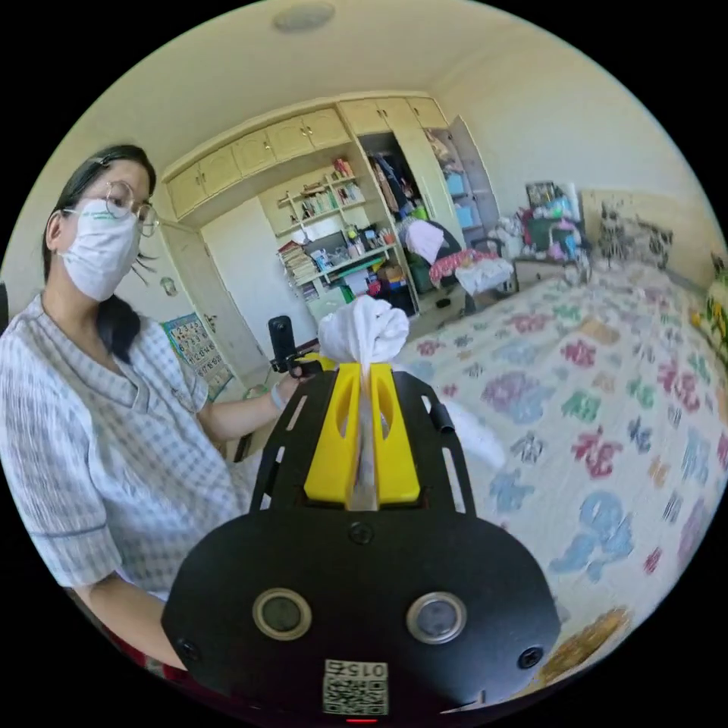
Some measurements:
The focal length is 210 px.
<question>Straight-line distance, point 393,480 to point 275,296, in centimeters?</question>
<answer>Approx. 238.7 centimeters.</answer>
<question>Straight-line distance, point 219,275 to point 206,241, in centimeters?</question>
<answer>Approx. 42.6 centimeters.</answer>
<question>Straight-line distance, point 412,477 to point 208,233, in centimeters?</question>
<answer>Approx. 274.1 centimeters.</answer>
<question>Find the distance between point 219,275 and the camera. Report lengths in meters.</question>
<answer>Approx. 1.851 meters.</answer>
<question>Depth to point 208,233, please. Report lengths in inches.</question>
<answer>Approx. 63.9 inches.</answer>
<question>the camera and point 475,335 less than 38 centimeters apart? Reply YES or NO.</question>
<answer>NO.</answer>
